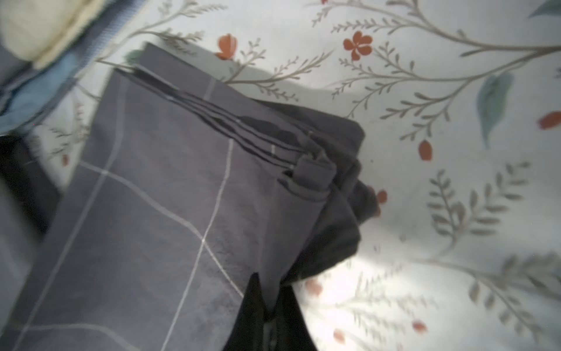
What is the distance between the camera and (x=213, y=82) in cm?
12.3

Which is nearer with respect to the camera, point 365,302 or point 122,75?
point 365,302

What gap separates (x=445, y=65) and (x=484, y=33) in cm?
1.9

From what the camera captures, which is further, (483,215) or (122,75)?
(122,75)

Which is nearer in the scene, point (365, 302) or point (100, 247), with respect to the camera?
point (365, 302)

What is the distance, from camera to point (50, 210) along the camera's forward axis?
16.4cm

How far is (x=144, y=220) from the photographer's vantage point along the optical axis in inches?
4.94

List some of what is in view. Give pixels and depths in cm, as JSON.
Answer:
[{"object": "pillowcase", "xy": [181, 197], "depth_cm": 11.9}]

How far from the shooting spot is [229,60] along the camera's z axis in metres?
0.126

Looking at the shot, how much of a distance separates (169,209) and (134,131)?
0.195 feet

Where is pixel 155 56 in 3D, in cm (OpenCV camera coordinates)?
(-7.9, -7.3, 13.3)

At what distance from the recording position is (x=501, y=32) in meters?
0.091

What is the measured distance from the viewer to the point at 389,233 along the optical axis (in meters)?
0.108

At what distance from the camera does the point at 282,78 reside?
0.119m

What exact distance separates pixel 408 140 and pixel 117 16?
0.215 metres

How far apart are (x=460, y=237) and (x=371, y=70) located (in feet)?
0.302

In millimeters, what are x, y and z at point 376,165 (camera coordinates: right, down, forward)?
(57, -4, 108)

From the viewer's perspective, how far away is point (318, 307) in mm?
121
